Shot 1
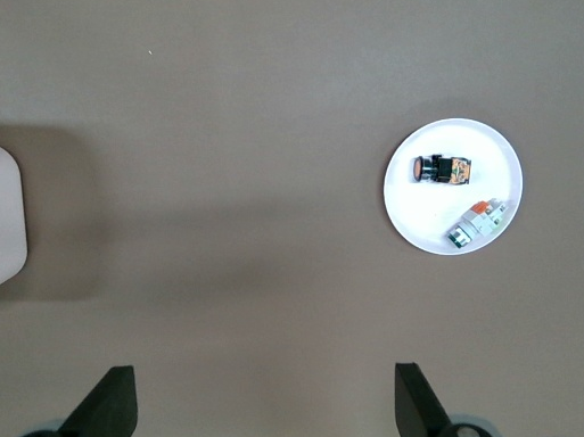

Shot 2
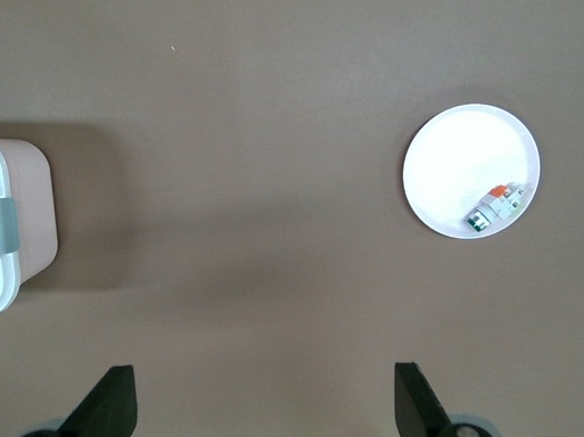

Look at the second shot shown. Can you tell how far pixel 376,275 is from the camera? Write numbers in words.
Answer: Sixty-five centimetres.
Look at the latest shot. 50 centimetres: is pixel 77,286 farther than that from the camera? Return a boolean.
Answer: True
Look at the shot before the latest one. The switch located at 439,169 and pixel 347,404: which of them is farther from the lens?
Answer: Pixel 347,404.
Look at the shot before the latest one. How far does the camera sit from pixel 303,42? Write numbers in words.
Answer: Fifty-eight centimetres.
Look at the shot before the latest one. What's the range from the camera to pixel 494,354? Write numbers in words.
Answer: Sixty-five centimetres.
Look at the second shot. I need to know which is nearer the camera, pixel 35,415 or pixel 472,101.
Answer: Pixel 472,101.
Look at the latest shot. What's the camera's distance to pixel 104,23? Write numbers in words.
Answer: Sixty-one centimetres.
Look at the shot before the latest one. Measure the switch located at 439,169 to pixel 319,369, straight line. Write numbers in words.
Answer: Thirty-four centimetres.
